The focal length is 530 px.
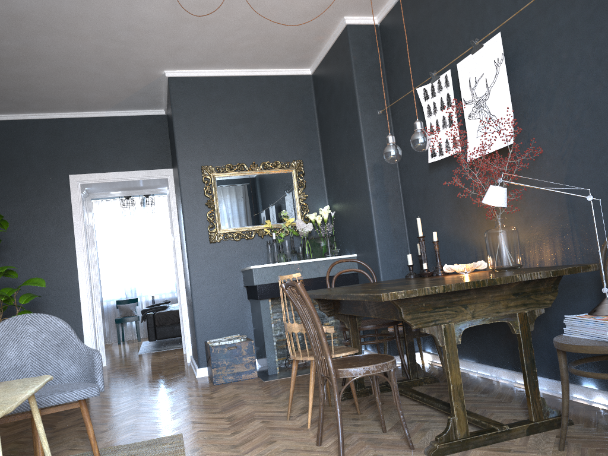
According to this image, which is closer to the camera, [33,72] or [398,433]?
[398,433]

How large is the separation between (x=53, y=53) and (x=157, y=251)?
628cm

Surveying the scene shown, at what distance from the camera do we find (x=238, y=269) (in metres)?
5.21

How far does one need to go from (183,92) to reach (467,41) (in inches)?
114

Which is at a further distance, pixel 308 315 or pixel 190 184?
pixel 190 184

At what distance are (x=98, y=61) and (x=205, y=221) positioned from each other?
175cm

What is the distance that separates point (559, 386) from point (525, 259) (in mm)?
728

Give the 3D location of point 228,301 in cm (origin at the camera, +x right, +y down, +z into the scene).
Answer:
(-73, 64, 515)

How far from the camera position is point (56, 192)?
19.4ft

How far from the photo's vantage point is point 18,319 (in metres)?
2.90

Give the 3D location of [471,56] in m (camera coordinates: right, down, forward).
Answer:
(1.04, -1.11, 3.26)

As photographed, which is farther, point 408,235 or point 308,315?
point 408,235

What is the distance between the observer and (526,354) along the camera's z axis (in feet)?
7.93

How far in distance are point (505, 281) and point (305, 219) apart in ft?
11.0

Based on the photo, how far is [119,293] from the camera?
10.3m

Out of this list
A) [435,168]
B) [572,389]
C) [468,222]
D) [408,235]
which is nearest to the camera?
[572,389]

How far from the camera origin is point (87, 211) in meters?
6.82

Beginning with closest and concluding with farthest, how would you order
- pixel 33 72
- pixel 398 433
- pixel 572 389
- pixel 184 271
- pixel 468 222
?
1. pixel 398 433
2. pixel 572 389
3. pixel 468 222
4. pixel 33 72
5. pixel 184 271

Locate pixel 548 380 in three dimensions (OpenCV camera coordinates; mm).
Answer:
(1386, 814, 2979)

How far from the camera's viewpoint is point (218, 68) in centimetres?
530

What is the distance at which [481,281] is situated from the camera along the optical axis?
2.19 m

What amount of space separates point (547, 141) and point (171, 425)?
278cm

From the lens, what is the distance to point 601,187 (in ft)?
8.30
